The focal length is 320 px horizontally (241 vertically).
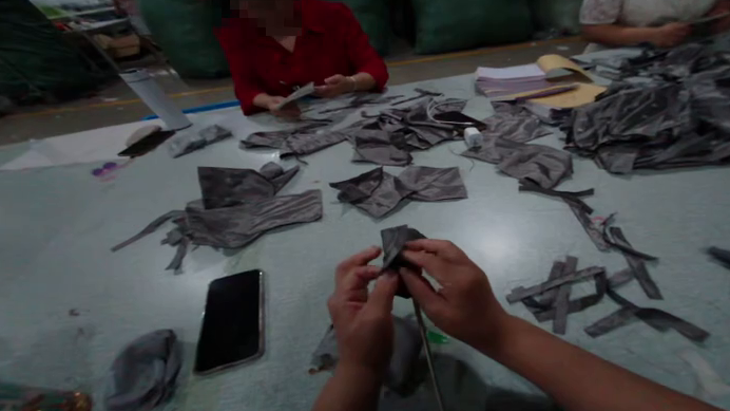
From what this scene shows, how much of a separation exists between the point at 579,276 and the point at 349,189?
0.40 meters

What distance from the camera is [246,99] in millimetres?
1066

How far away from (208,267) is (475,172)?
0.52 meters

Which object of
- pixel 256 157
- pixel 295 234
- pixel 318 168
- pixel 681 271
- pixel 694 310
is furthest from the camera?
pixel 256 157

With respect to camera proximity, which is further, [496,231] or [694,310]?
[496,231]

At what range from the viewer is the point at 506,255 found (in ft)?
1.49

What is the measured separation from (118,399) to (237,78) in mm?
1043

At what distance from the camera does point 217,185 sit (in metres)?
0.65

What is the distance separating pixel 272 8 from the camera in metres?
1.02

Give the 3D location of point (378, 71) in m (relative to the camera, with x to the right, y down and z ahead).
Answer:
(0.047, -0.593, 1.046)

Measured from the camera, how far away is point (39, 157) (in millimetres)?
1220

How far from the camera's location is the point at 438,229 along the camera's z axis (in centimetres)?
52.0

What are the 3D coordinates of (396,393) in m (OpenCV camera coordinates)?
(0.035, 0.256, 0.349)

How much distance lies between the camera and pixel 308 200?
2.154ft

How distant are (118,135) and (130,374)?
3.587 feet

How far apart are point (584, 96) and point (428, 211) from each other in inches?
24.79

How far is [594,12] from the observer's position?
1010 millimetres

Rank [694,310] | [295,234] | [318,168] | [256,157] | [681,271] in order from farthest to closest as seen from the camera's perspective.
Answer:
1. [256,157]
2. [318,168]
3. [295,234]
4. [681,271]
5. [694,310]

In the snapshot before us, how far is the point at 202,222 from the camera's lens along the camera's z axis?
23.72 inches

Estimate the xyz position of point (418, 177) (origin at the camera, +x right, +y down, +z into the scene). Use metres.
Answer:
(0.107, -0.075, 0.631)

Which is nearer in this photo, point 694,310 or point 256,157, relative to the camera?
point 694,310

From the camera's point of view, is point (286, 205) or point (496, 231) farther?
point (286, 205)

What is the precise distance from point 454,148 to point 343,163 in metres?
0.26
